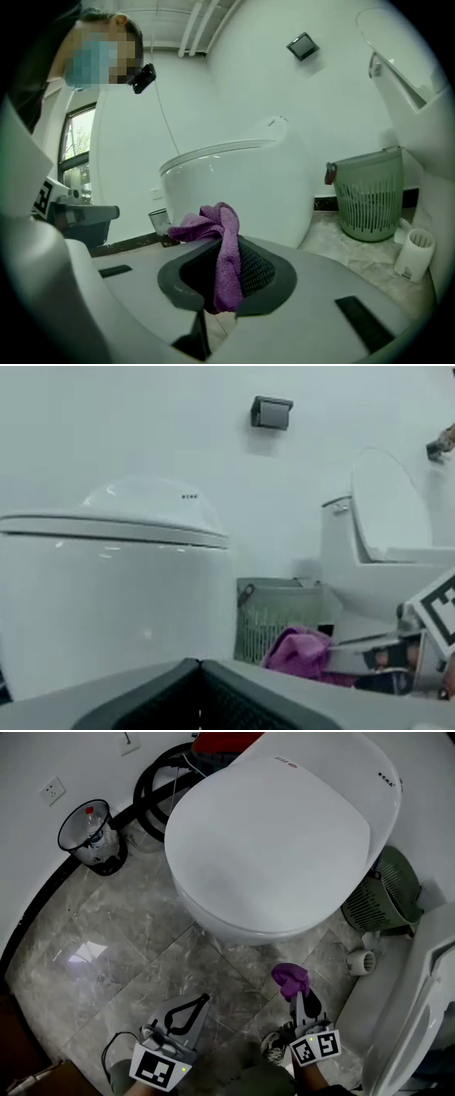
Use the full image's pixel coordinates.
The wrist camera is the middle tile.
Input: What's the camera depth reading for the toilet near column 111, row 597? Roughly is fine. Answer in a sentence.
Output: The toilet near column 111, row 597 has a depth from the camera of 194 millimetres.
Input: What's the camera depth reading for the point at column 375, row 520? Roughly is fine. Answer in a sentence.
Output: The point at column 375, row 520 has a depth from the camera of 725 millimetres.
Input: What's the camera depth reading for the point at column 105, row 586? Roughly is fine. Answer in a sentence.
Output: The point at column 105, row 586 has a depth from the camera of 192 millimetres.
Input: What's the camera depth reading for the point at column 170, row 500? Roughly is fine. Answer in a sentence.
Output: The point at column 170, row 500 has a depth from the camera of 668 millimetres.
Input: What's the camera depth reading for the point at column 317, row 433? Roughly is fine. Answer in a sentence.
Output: The point at column 317, row 433 has a depth from the camera of 1087 millimetres.
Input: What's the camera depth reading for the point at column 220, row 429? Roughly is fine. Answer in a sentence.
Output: The point at column 220, row 429 has a depth from the camera of 1020 millimetres.
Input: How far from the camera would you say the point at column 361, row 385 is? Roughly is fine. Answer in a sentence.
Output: The distance from the camera to the point at column 361, row 385 is 1138 millimetres.
